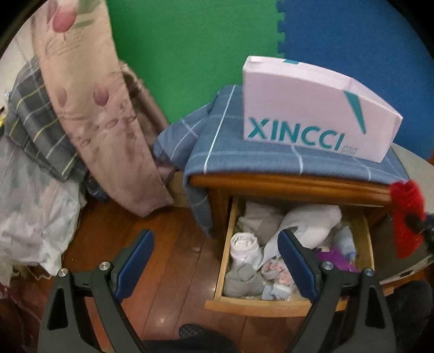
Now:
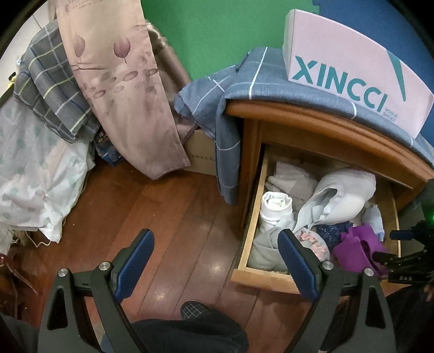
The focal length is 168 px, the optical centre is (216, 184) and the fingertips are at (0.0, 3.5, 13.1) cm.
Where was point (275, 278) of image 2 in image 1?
[249, 305]
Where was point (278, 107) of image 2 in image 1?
[230, 177]
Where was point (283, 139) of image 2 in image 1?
[244, 192]
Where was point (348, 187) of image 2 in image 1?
[309, 222]
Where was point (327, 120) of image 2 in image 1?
[275, 180]
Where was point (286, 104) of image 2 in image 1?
[236, 173]
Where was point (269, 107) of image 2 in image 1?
[222, 177]
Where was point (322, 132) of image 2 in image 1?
[273, 190]
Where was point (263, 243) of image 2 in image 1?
[233, 276]
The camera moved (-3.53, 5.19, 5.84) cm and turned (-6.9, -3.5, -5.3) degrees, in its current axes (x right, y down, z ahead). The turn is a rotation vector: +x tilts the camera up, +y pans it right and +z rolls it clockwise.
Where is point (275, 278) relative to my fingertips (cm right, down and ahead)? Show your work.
In image 1: (249, 305)
Lens distortion: too large to triangulate
Depth ≈ 15.4 cm
Right of the camera ≈ 6.5 cm
Down from the camera ≈ 10.3 cm
From the fingertips = (right, down, depth) − fingertips = (6.5, 10.3, 15.4) − (0.0, 3.5, 13.1) = (6.5, 6.8, 2.3) cm
Between the fingers? no
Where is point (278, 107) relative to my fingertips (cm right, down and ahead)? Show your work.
In image 1: (230, 177)
Lens distortion: too large to triangulate
Depth ≈ 16.7 cm
Right of the camera ≈ 7.0 cm
Down from the camera ≈ -8.7 cm
From the fingertips = (right, down, depth) − fingertips = (7.0, -8.7, 16.7) − (0.0, 3.5, 13.1) = (7.0, -12.2, 3.6) cm
Between the fingers? no
